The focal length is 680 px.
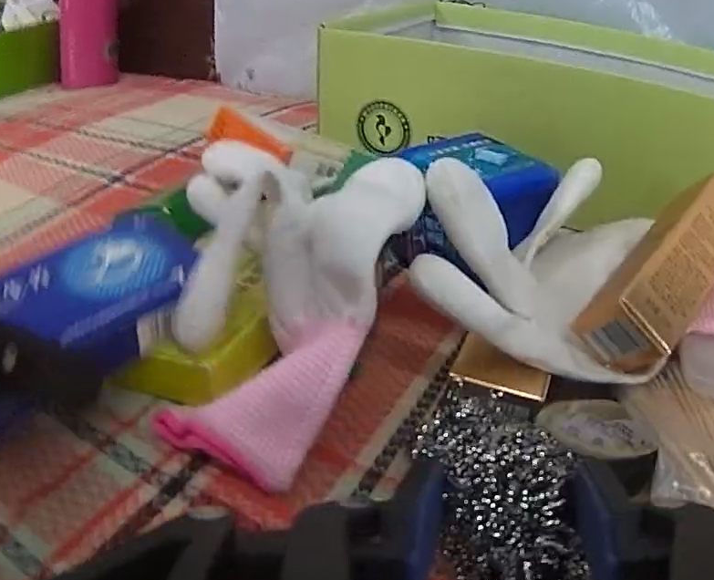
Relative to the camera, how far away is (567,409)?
0.201 m

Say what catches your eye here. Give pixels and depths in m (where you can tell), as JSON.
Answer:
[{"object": "open light green box", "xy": [569, 148]}, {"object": "steel wool scourer", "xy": [519, 522], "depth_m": 0.123}, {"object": "tape roll", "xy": [596, 430]}, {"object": "tan carton", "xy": [669, 275], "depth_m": 0.200}]

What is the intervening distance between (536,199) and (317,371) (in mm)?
147

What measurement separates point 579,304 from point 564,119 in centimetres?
13.3

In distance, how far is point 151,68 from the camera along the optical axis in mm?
674

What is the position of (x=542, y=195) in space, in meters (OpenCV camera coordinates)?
(0.079, -0.042, 0.285)

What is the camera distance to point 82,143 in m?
0.466

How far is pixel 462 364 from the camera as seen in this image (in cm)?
21.6

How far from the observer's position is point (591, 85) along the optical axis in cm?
30.5

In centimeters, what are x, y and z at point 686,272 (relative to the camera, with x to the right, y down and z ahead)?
(10.6, -0.6, 20.2)

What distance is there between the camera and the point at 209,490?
0.197 metres

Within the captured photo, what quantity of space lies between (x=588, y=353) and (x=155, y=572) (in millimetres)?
171

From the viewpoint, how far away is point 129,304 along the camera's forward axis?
0.207 meters

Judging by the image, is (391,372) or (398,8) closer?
(391,372)

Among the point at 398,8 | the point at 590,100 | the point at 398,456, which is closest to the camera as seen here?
the point at 398,456

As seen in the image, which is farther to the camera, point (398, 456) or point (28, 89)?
point (28, 89)

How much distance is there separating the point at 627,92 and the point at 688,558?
0.273 m

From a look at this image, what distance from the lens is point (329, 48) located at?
0.373 metres
